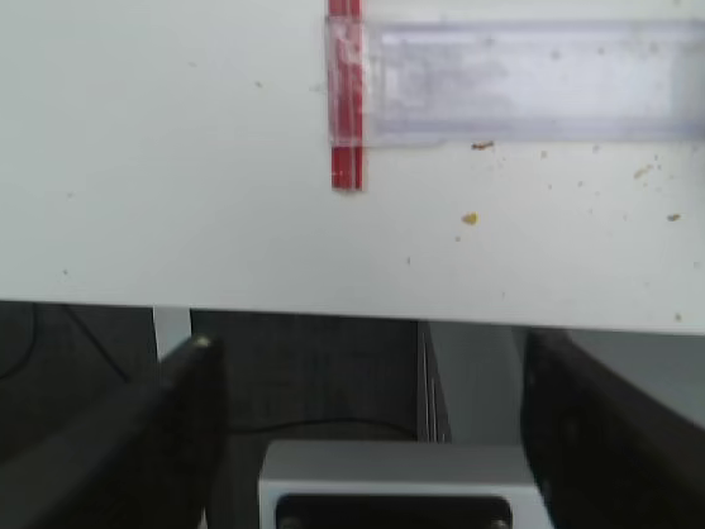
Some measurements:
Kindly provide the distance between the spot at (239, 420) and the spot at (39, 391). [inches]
13.5 inches
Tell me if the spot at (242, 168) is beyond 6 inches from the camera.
yes
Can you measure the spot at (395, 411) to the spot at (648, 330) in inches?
33.4 inches
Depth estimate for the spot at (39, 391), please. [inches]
43.0 inches
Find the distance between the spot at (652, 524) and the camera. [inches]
2.8 inches
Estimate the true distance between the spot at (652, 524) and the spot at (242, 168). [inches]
6.8 inches
